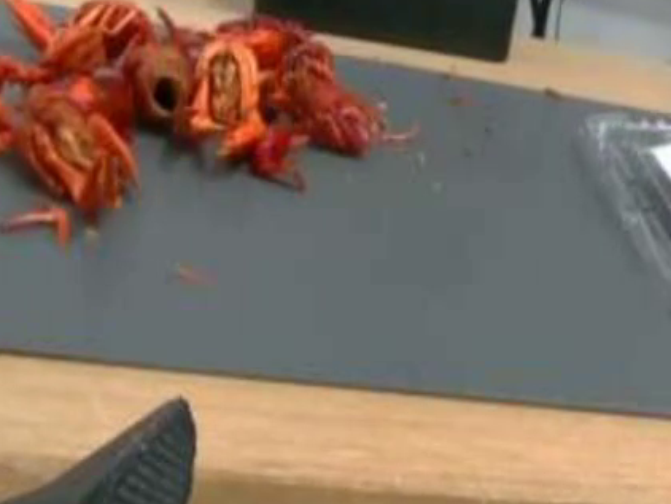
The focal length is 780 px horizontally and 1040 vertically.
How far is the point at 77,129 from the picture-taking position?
1.106 ft

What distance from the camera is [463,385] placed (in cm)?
25.6

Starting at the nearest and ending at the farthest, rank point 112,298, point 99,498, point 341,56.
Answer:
point 99,498 → point 112,298 → point 341,56

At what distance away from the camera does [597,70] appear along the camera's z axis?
2.441ft

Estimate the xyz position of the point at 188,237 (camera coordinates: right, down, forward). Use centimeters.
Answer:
(-5.7, -0.4, 32.0)

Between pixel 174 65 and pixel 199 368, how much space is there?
188 millimetres

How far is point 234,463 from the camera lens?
0.708 ft

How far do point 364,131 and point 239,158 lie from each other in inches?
2.77

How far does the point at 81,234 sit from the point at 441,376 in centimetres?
14.5

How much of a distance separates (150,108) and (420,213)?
0.14 m

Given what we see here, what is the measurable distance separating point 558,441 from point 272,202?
6.63 inches

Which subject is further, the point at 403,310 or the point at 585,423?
the point at 403,310

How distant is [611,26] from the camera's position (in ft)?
9.67

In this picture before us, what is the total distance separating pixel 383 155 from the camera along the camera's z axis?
436 mm

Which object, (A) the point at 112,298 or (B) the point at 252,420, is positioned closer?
(B) the point at 252,420

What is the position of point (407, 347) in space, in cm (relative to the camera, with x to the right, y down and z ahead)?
(2.6, 2.6, 27.4)

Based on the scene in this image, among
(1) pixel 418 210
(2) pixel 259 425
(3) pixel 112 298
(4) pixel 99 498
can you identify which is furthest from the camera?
(1) pixel 418 210

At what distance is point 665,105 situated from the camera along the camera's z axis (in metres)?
0.66

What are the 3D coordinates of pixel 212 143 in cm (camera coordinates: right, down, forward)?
(-6.0, -4.0, 40.6)

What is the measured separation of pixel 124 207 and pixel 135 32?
17.7cm

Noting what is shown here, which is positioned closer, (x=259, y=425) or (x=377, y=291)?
(x=259, y=425)

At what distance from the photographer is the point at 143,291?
28.4cm

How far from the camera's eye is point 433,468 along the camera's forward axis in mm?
222
